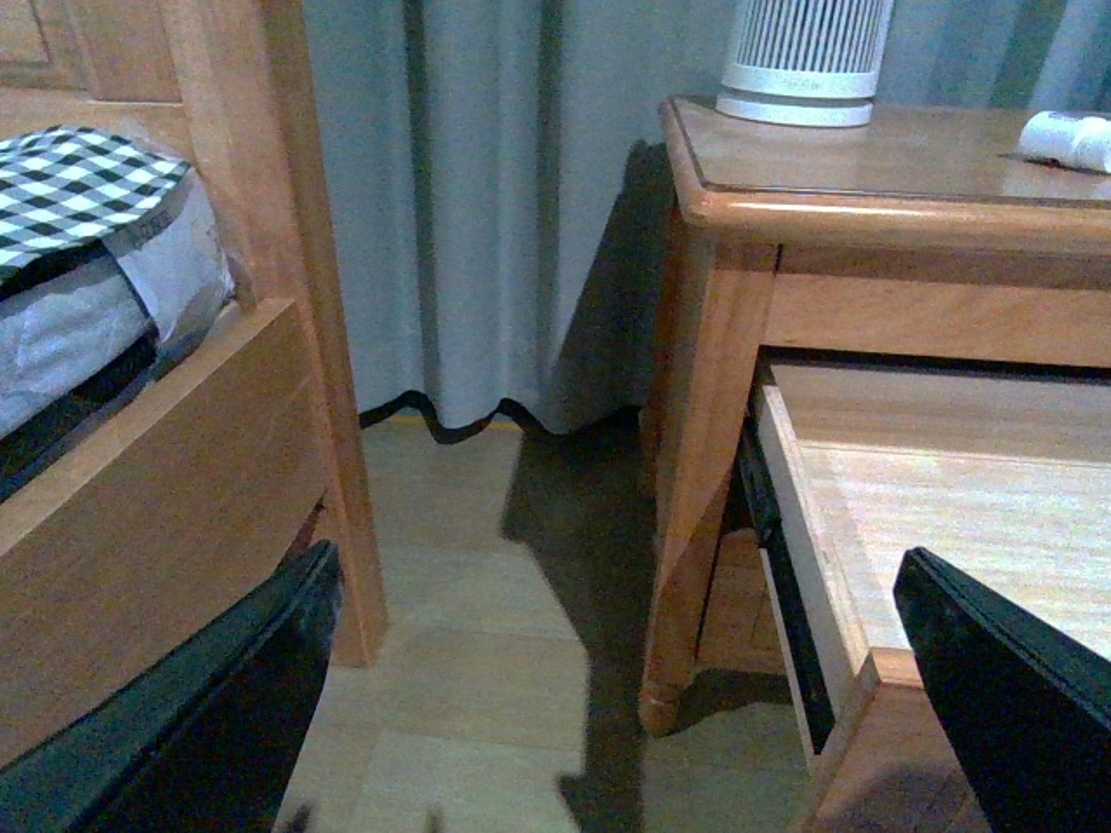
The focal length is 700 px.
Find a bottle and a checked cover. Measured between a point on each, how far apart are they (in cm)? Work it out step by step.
Bottle: pixel (1073, 139), depth ≈ 42.3 cm
Checked cover: pixel (75, 183), depth ≈ 36.4 cm
Gap in the image plane ≈ 57.6 cm
Depth gap = 42.3 − 36.4 = 5.9 cm
Straight-line distance = √(gap in the image plane² + depth gap²) = √(57.6² + 5.9²) = 57.9 cm
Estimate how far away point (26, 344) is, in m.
0.30
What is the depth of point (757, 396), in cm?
41.4
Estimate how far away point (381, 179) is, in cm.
85.0
